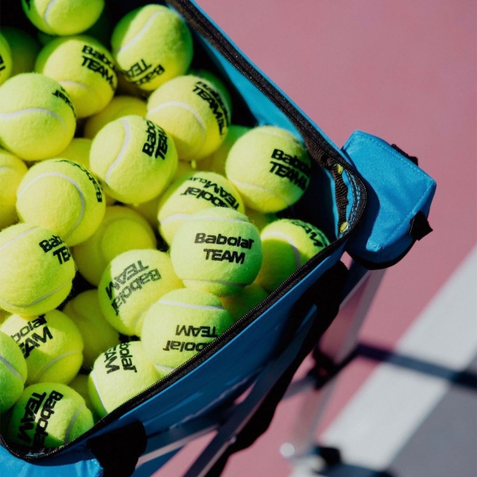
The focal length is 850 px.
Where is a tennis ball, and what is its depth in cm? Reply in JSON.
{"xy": [217, 251], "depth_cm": 62.0}
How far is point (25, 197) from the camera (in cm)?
65.6
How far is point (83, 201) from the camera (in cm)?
65.4
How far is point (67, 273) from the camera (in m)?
0.63
